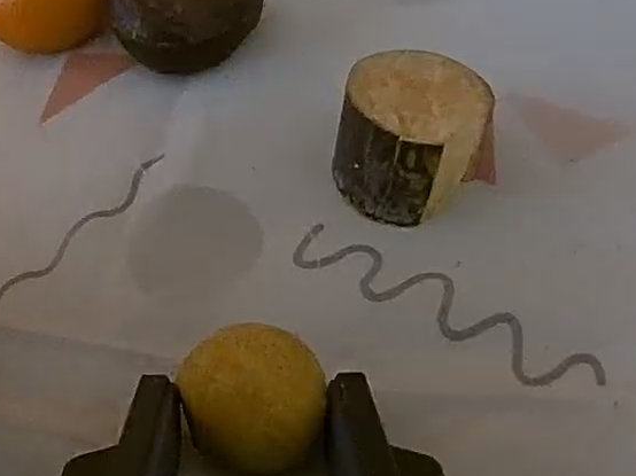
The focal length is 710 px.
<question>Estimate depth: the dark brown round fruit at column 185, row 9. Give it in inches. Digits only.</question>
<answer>7.1</answer>
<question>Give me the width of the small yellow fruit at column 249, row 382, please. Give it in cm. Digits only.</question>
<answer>2.3</answer>
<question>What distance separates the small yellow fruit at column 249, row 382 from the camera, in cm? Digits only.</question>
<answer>11.0</answer>
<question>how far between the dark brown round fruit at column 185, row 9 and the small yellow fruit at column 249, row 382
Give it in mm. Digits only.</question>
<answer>106</answer>
